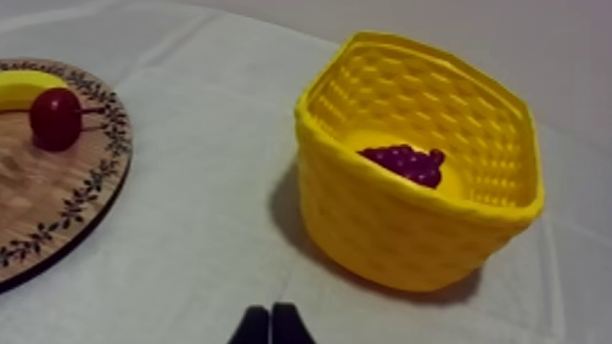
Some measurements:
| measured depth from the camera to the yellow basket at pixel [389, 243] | 29.5 centimetres. |
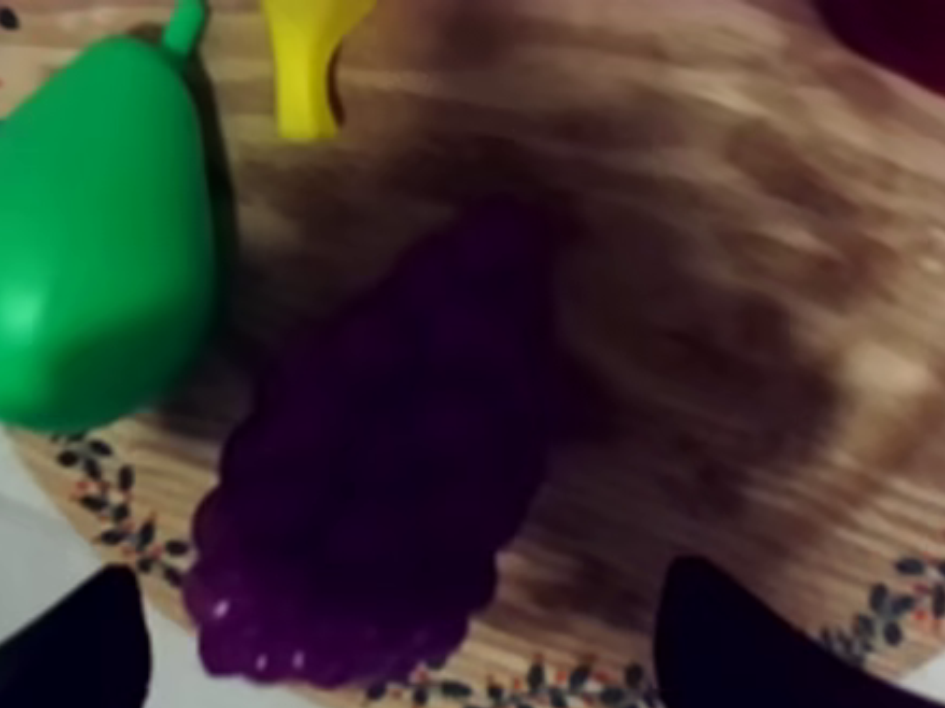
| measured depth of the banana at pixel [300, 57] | 14.9 centimetres. |
